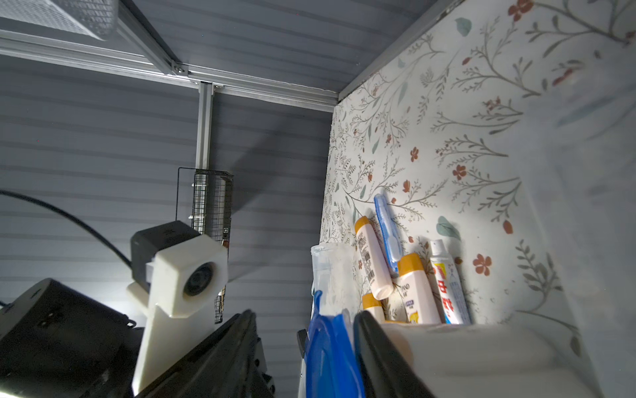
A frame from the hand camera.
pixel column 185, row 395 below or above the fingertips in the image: below
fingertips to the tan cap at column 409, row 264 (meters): 0.188
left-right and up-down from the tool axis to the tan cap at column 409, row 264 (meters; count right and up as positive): 0.110, -0.085
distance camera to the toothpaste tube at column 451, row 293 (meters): 0.202
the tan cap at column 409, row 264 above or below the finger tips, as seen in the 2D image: above
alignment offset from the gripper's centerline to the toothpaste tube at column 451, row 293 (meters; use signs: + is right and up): 0.129, -0.077
